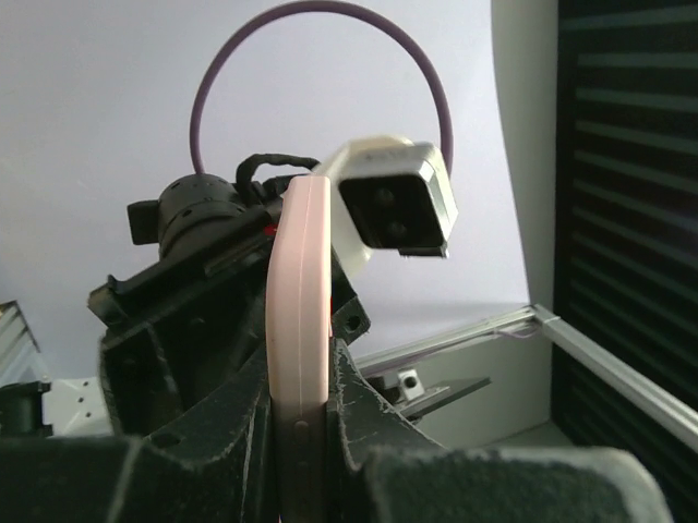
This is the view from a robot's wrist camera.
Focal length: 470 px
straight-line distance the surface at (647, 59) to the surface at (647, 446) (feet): 6.4
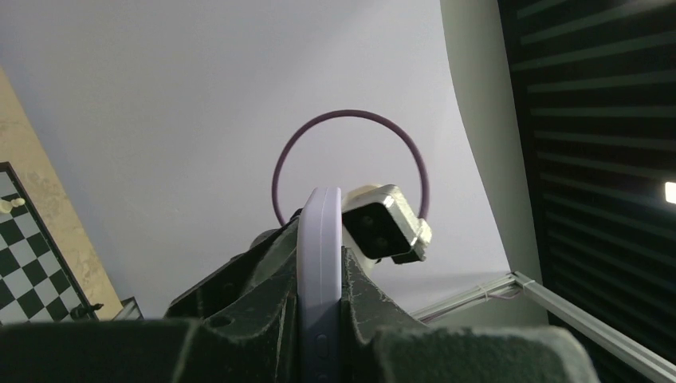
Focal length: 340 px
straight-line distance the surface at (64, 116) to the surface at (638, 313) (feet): 9.3
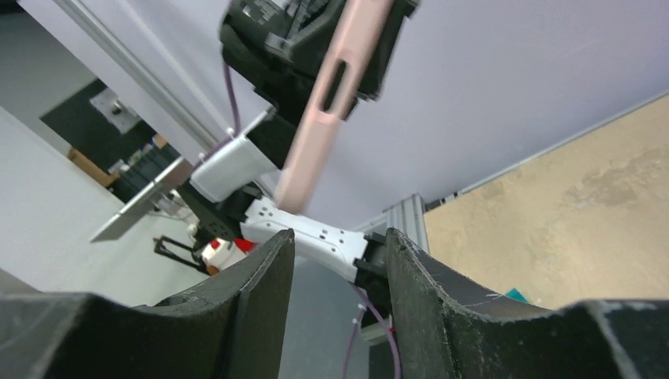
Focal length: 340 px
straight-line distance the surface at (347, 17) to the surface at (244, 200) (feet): 1.5
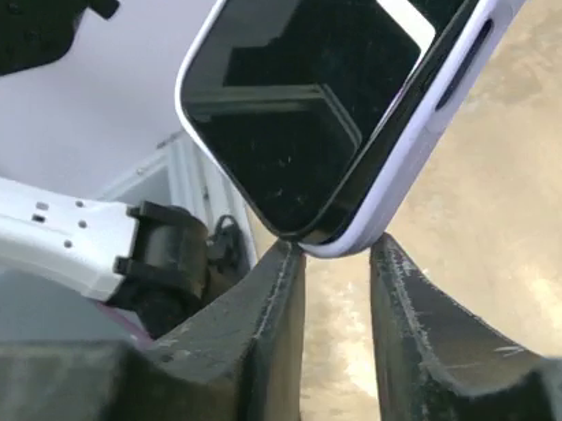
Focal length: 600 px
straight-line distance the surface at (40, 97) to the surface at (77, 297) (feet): 0.8
